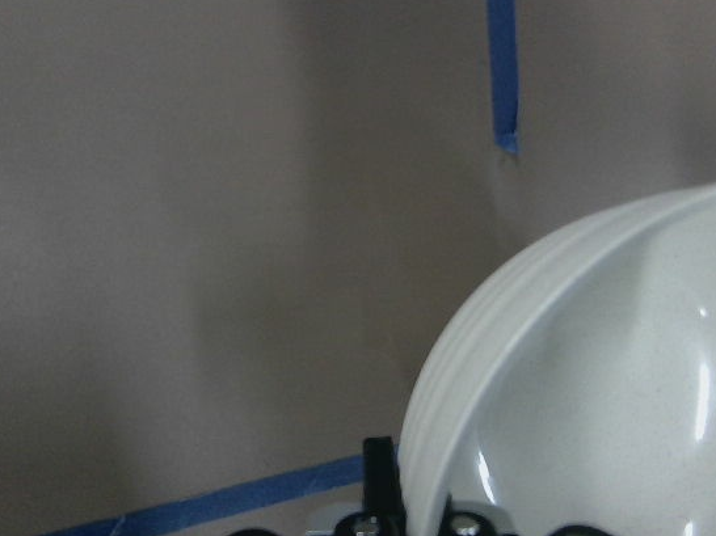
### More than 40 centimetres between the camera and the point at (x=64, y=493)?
No

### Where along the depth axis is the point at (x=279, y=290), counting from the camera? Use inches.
7 inches.

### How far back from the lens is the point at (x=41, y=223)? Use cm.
It's roughly 16 centimetres from the lens.

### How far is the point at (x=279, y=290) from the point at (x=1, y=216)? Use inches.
roughly 3 inches

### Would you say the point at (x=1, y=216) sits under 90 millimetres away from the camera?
No

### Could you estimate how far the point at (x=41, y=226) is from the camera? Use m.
It's about 0.16 metres away.

